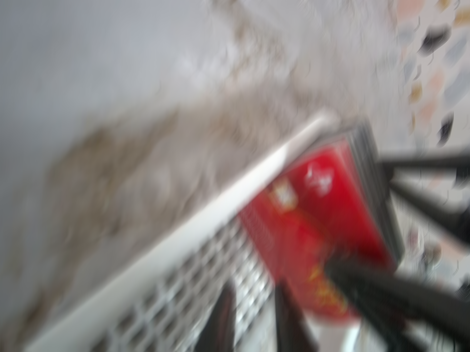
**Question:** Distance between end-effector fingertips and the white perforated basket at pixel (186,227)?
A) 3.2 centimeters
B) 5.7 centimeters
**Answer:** B

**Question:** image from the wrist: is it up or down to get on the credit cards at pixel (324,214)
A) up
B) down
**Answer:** A

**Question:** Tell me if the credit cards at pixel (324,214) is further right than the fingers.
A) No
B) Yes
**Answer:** B

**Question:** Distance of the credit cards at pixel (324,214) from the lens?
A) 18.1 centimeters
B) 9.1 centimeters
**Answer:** B

